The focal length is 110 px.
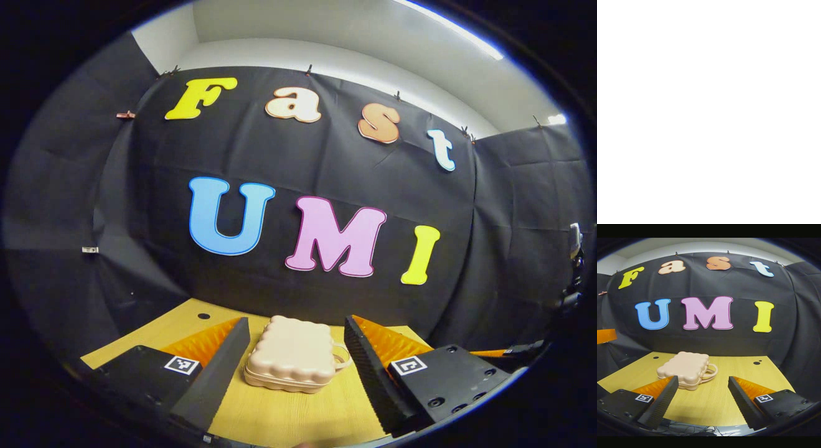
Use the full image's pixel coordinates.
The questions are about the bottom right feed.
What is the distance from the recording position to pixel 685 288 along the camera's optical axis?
0.709 metres

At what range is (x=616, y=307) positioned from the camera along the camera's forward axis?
1.972 feet

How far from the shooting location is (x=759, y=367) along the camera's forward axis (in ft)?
2.229

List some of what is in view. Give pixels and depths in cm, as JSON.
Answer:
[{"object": "table", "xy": [746, 372], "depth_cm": 62.7}]

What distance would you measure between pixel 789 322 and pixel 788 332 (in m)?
0.100

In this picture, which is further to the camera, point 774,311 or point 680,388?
point 774,311

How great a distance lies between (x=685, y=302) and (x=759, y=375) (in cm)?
78.1

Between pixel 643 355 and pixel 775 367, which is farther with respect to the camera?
pixel 643 355

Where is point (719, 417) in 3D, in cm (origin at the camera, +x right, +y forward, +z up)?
(5.3, 28.9, -36.7)

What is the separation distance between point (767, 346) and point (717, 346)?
0.448 m

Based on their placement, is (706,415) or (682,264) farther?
(682,264)

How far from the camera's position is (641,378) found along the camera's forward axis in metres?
0.519

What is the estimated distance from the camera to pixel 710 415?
30.6 centimetres

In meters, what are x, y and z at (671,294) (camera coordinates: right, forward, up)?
(-0.286, 0.721, 0.372)

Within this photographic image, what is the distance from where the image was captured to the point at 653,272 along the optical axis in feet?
2.123

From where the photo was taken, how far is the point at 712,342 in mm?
819

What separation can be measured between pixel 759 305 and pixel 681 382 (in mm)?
789

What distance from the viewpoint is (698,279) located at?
0.686 meters
